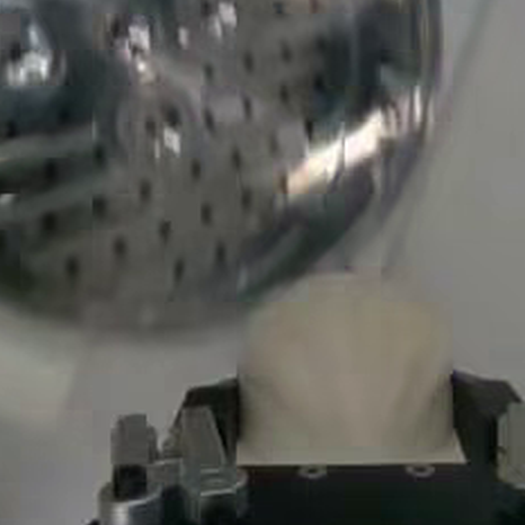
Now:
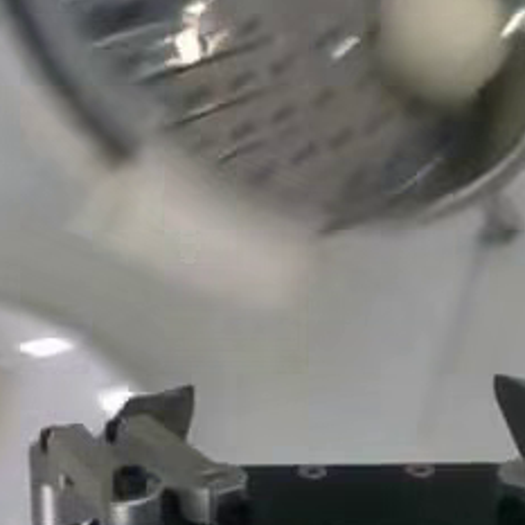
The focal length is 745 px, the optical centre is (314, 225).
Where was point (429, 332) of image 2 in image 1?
hidden
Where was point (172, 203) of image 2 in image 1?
out of view
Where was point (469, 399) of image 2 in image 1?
hidden
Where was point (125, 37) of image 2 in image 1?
out of view
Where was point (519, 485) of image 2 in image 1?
on the gripper
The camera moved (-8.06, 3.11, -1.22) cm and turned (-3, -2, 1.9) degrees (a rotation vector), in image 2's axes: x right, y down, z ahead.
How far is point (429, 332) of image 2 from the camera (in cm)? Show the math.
Same point in image 1: hidden, so can't triangulate
Estimated depth ≈ 59.2 cm
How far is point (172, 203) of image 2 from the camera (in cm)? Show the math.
Same point in image 1: out of view, so can't triangulate
Estimated depth ≈ 29.1 cm
